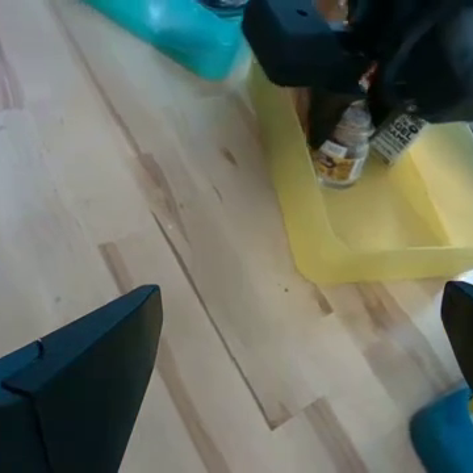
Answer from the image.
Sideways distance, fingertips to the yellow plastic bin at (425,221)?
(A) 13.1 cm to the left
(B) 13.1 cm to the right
(B) 13.1 cm to the right
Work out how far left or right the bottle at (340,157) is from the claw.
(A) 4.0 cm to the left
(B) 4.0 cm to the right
(B) 4.0 cm to the right
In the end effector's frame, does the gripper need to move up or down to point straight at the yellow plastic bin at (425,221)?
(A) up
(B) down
(B) down
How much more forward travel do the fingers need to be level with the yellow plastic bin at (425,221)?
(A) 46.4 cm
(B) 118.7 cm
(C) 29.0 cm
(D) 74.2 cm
(C) 29.0 cm
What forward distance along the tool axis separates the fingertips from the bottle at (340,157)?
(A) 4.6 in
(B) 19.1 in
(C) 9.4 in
(C) 9.4 in
